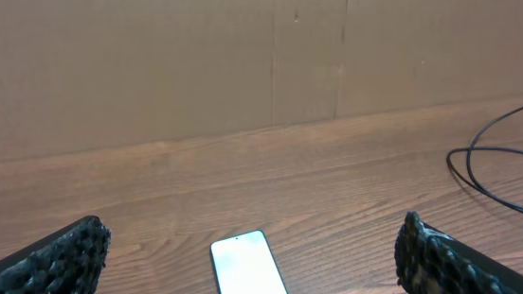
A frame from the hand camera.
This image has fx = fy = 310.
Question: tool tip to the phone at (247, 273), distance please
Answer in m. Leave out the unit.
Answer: 0.319

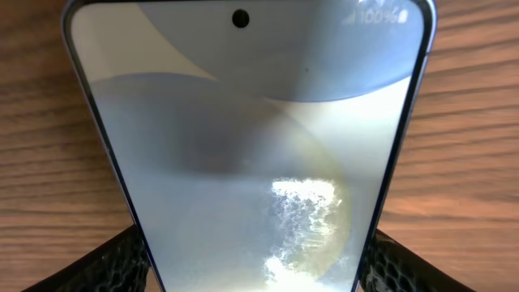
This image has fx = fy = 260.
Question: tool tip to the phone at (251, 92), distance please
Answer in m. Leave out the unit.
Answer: 0.057

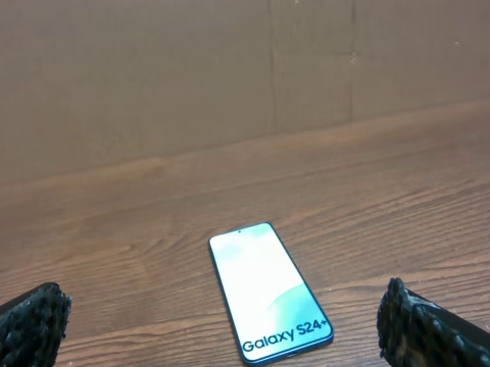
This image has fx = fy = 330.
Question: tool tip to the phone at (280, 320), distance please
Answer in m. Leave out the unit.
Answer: 0.202

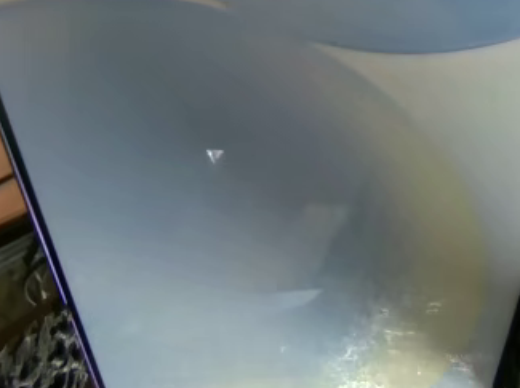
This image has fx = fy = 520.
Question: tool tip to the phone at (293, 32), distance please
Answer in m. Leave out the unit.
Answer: 0.057

